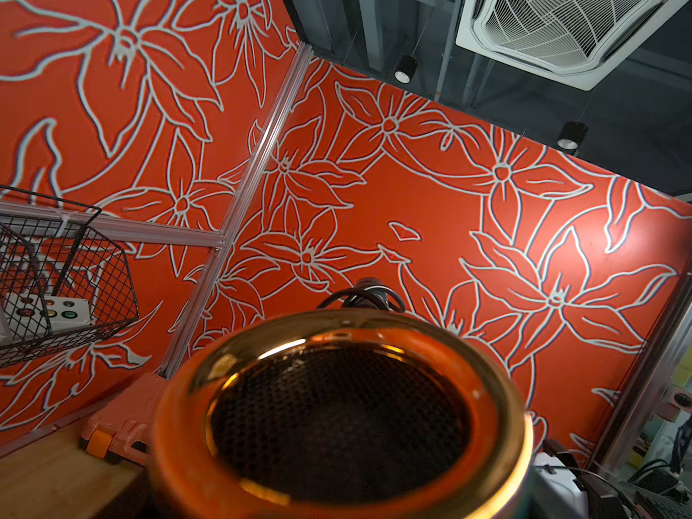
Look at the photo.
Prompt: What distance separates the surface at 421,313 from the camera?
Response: Approximately 73.3 cm.

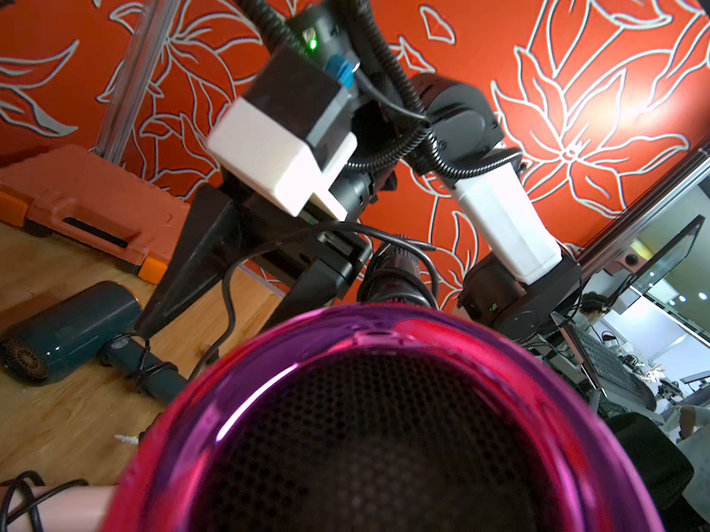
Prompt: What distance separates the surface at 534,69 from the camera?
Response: Approximately 55.3 cm.

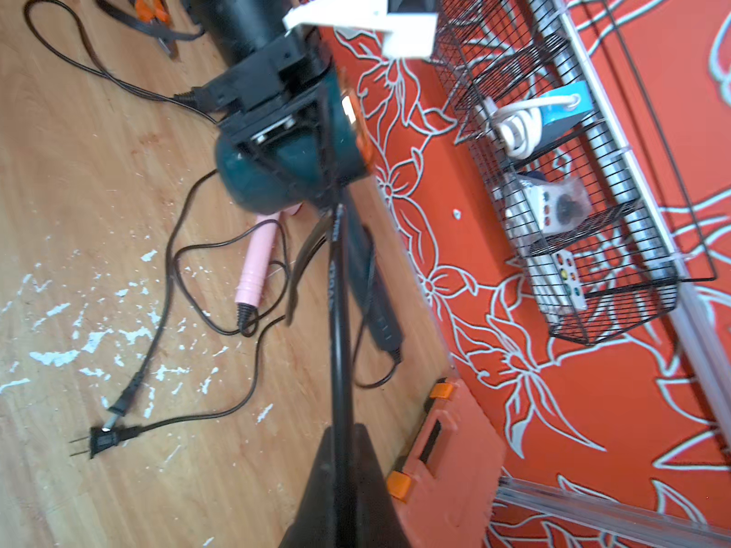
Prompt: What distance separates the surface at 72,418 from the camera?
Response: Approximately 30.7 cm.

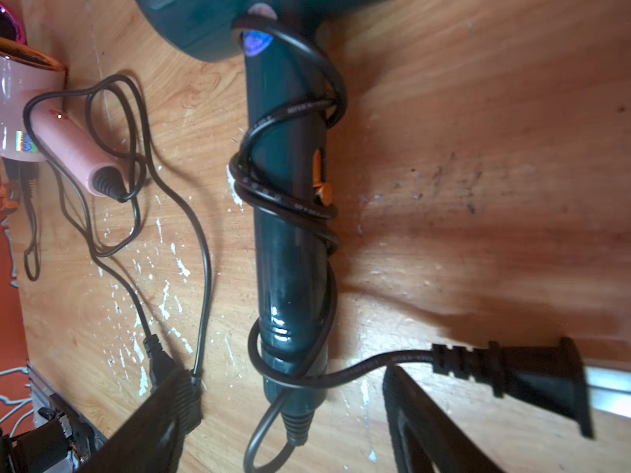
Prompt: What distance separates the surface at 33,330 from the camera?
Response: Approximately 50.8 cm.

